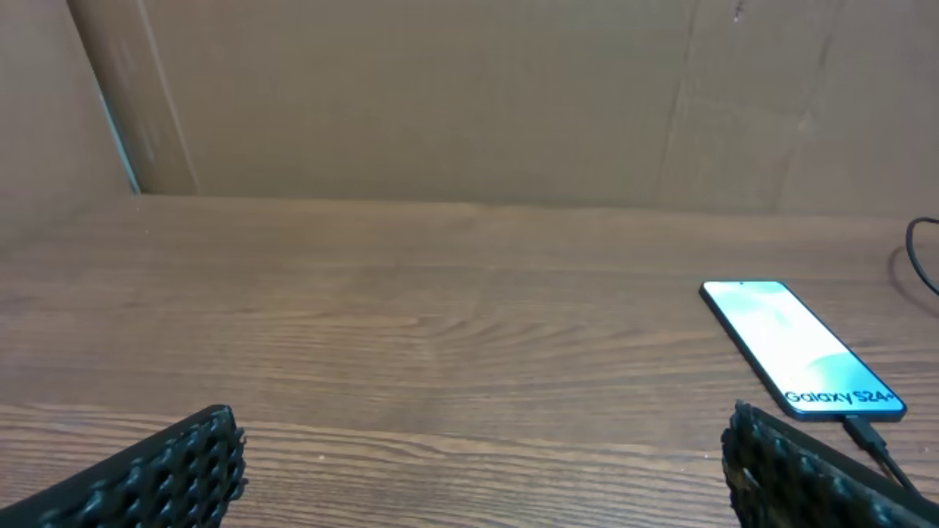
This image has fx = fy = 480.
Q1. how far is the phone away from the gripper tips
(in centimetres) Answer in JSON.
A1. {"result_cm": 33.8}

